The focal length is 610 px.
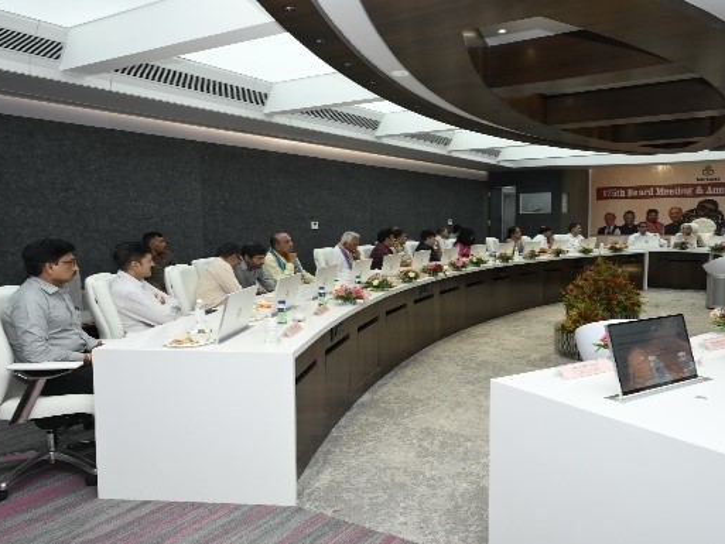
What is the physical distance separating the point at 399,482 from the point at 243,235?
6500 millimetres

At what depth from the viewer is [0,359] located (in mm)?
3208

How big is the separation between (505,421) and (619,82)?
13.2 feet

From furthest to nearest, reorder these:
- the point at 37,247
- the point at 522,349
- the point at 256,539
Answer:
the point at 522,349 > the point at 37,247 > the point at 256,539

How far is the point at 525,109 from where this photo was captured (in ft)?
21.6

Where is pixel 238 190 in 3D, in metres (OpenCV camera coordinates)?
(-1.84, -1.22, 9.18)

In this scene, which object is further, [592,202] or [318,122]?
[592,202]

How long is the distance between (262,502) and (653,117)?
233 inches

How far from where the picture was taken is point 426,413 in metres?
4.53

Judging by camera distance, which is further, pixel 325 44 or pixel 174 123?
pixel 174 123

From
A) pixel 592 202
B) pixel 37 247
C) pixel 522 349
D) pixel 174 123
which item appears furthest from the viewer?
pixel 592 202

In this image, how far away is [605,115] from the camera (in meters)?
6.67

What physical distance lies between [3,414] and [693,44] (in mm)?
4511

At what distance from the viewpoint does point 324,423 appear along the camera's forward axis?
3.96 meters

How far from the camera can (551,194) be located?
1561 centimetres

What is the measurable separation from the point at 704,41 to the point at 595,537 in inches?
123

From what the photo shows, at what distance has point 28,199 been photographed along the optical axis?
6.71m

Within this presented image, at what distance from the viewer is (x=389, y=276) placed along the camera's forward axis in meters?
6.34

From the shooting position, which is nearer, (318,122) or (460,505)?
(460,505)

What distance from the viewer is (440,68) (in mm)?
4559

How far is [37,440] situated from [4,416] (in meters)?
1.05

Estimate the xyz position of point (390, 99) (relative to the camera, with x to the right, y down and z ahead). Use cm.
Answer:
(28, -166, 591)

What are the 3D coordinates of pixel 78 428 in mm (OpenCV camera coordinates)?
(-2002, 1108, 4408)
